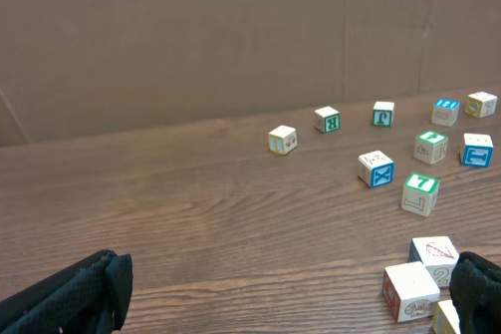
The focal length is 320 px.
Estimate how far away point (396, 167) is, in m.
0.42
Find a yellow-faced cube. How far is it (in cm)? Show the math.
Position in the image: (283, 139)
Edge pixels: (282, 126), (282, 154)
Span in the image = 154 - 126 = 28 px
True span ≈ 4.1 cm
Distance = focal length · true span / span in the image = 320 · 4.1 / 28 = 46.9 cm
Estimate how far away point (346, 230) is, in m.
0.33
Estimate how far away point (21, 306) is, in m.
0.06
